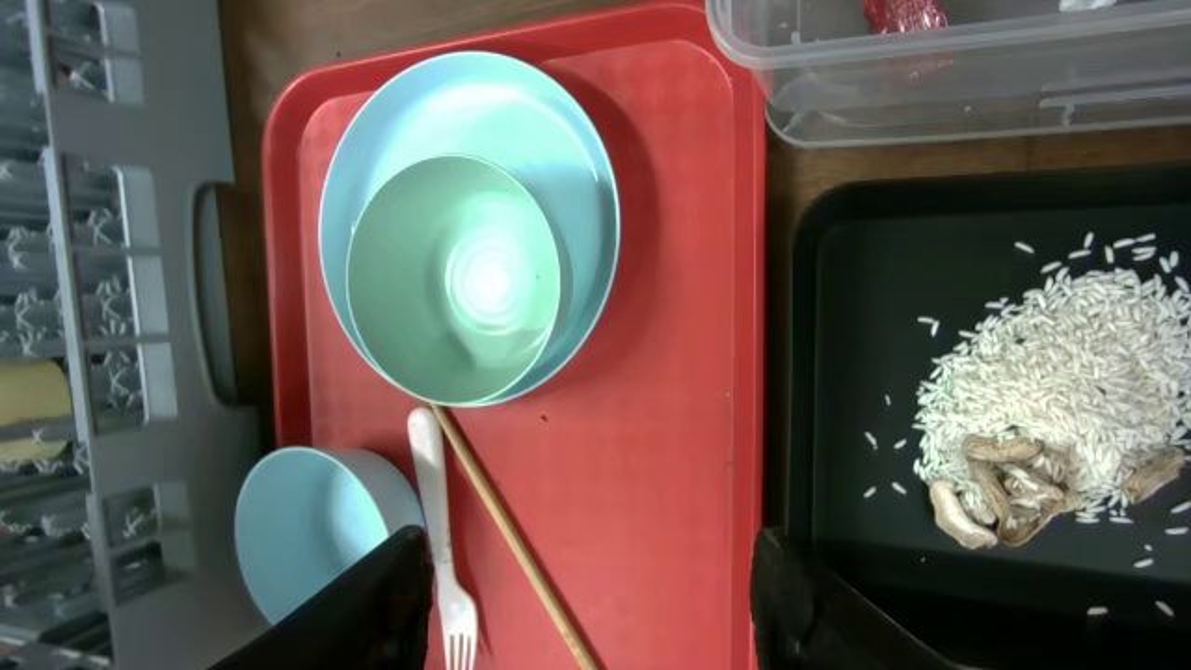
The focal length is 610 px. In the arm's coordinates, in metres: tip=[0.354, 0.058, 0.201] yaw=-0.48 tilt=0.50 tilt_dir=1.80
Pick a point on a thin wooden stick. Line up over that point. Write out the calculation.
Thin wooden stick: pixel (551, 598)
Spot straight below the gripper: (736, 385)
Gap right in the picture ≈ -0.097 m
Gap up in the picture ≈ -0.125 m
Picture right, in the arm's axes = (cos(yaw), sin(yaw)) = (cos(-0.48), sin(-0.48)) = (0.887, -0.462)
Picture up, in the arm's axes = (-sin(yaw), cos(yaw)) = (0.462, 0.887)
Move = gap right × picture right + gap up × picture up = -0.097 × (0.887, -0.462) + (-0.125) × (0.462, 0.887) = (-0.144, -0.066) m
Target = tip + move = (0.354, 0.058) + (-0.144, -0.066) = (0.210, -0.008) m
Distance to move = √((-0.144)² + (-0.066)²) = 0.158 m
Lined up before moving (within 0.02 m)? 0.158 ≥ 0.02, so no
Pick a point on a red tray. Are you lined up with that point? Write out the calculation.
Red tray: pixel (618, 455)
Spot straight below the gripper: (736, 385)
Gap right in the picture ≈ -0.060 m
Gap up in the picture ≈ -0.040 m
Picture right, in the arm's axes = (cos(yaw), sin(yaw)) = (cos(-0.48), sin(-0.48)) = (0.887, -0.462)
Picture up, in the arm's axes = (-sin(yaw), cos(yaw)) = (0.462, 0.887)
Move = gap right × picture right + gap up × picture up = -0.060 × (0.887, -0.462) + (-0.040) × (0.462, 0.887) = (-0.072, -0.008) m
Target = tip + move = (0.354, 0.058) + (-0.072, -0.008) = (0.282, 0.050) m
Distance to move = √((-0.072)² + (-0.008)²) = 0.072 m
Lined up (within 0.02 m)? 0.072 ≥ 0.02, so no
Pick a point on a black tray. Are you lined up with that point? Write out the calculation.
Black tray: pixel (907, 254)
Spot straight below the gripper: (736, 385)
Gap right in the picture ≈ 0.072 m
Gap up in the picture ≈ 0.061 m
Picture right, in the arm's axes = (cos(yaw), sin(yaw)) = (cos(-0.48), sin(-0.48)) = (0.887, -0.462)
Picture up, in the arm's axes = (-sin(yaw), cos(yaw)) = (0.462, 0.887)
Move = gap right × picture right + gap up × picture up = 0.072 × (0.887, -0.462) + 0.061 × (0.462, 0.887) = (0.092, 0.021) m
Target = tip + move = (0.354, 0.058) + (0.092, 0.021) = (0.446, 0.079) m
Distance to move = √(0.092² + 0.021²) = 0.094 m
Lined up (within 0.02 m)? 0.094 ≥ 0.02, so no
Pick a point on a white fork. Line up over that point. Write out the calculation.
White fork: pixel (456, 605)
Spot straight below the gripper: (736, 385)
Gap right in the picture ≈ -0.158 m
Gap up in the picture ≈ -0.140 m
Picture right, in the arm's axes = (cos(yaw), sin(yaw)) = (cos(-0.48), sin(-0.48)) = (0.887, -0.462)
Picture up, in the arm's axes = (-sin(yaw), cos(yaw)) = (0.462, 0.887)
Move = gap right × picture right + gap up × picture up = -0.158 × (0.887, -0.462) + (-0.140) × (0.462, 0.887) = (-0.205, -0.051) m
Target = tip + move = (0.354, 0.058) + (-0.205, -0.051) = (0.149, 0.007) m
Distance to move = √((-0.205)² + (-0.051)²) = 0.211 m
Lined up before moving (within 0.02 m)? 0.211 ≥ 0.02, so no
